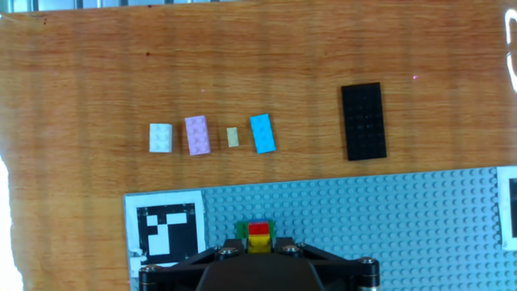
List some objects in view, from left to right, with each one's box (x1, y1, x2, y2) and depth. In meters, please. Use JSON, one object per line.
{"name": "black white fiducial marker", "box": [124, 191, 206, 278], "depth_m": 0.314}
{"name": "white toy brick", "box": [149, 124, 173, 153], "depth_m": 0.305}
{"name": "purple toy brick", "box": [185, 116, 211, 155], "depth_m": 0.303}
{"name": "blue-gray lego baseplate", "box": [197, 167, 517, 291], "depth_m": 0.309}
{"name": "white toy brick", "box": [227, 128, 239, 147], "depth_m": 0.304}
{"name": "green toy brick", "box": [236, 221, 249, 239], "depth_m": 0.309}
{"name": "red toy brick", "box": [248, 221, 270, 235], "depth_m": 0.281}
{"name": "blue toy brick", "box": [250, 114, 276, 154], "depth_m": 0.310}
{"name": "black toy brick", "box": [341, 82, 387, 161], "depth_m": 0.308}

